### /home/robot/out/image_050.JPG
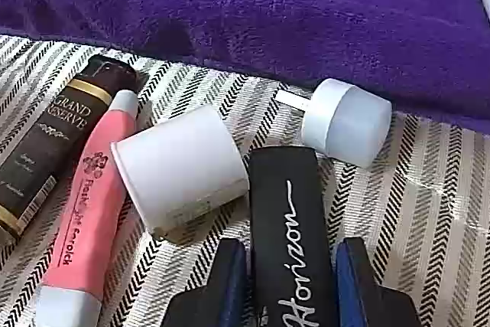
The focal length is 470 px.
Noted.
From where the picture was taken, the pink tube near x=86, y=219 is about 12.3 cm away.
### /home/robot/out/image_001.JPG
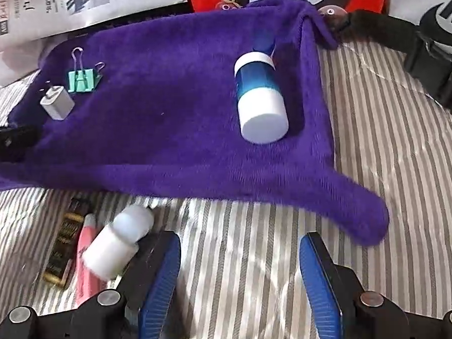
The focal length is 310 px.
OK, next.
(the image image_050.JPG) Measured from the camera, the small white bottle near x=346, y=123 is 13.3 cm away.
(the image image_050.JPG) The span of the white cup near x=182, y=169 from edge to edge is 3.1 cm.
